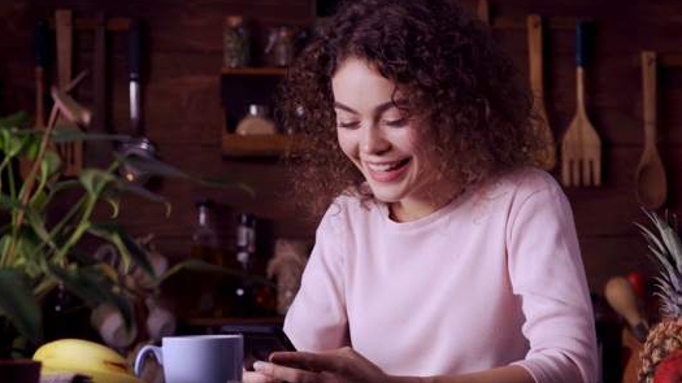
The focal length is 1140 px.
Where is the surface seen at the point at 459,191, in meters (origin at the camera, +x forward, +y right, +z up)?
(1.86, 0.19, 0.00)

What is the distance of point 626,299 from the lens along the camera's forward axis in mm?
3004

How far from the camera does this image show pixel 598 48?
11.2 feet

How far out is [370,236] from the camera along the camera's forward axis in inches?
76.3

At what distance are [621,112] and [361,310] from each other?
5.89 ft

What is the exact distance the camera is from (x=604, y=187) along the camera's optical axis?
11.2 feet

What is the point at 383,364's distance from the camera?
184 centimetres

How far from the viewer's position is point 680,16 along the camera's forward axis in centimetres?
344

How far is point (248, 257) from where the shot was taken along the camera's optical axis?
126 inches

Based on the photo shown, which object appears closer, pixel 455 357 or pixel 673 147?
pixel 455 357

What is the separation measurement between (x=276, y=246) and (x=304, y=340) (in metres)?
1.35

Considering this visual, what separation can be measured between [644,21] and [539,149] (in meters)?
1.64

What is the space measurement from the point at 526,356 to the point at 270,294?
5.35 ft

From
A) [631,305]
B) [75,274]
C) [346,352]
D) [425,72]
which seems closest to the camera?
[75,274]

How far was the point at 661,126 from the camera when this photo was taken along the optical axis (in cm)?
342

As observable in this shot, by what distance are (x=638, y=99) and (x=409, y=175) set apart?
186cm

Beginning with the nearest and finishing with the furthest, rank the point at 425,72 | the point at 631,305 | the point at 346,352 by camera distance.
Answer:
1. the point at 346,352
2. the point at 425,72
3. the point at 631,305

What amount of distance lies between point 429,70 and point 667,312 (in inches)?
20.1

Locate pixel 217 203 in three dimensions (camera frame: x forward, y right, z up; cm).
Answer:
(331, -36, -3)

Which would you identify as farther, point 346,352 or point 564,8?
point 564,8

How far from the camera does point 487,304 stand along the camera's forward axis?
178 cm

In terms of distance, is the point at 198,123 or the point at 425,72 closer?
the point at 425,72

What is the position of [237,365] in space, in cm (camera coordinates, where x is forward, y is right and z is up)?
(124, -11, -19)
